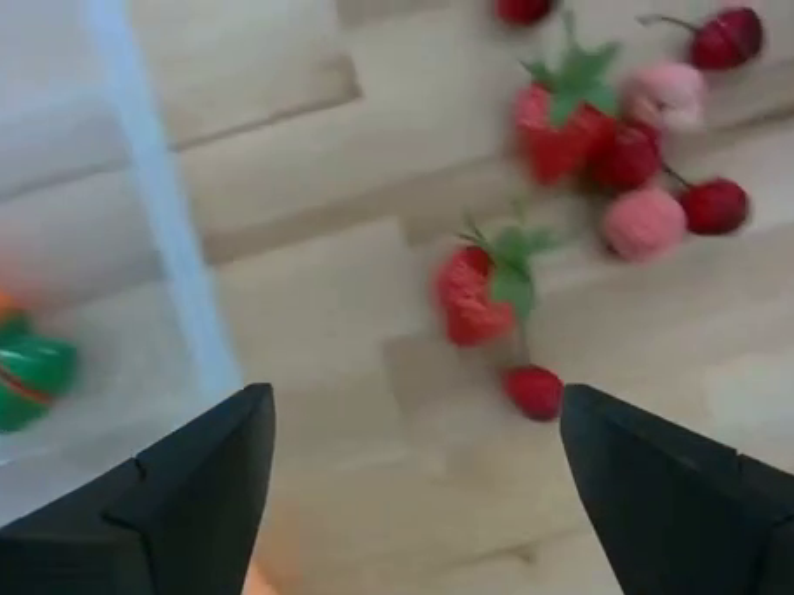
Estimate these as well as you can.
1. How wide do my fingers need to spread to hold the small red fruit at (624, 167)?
2.2 cm
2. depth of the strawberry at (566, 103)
17.8 cm
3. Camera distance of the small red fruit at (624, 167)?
19.2 cm
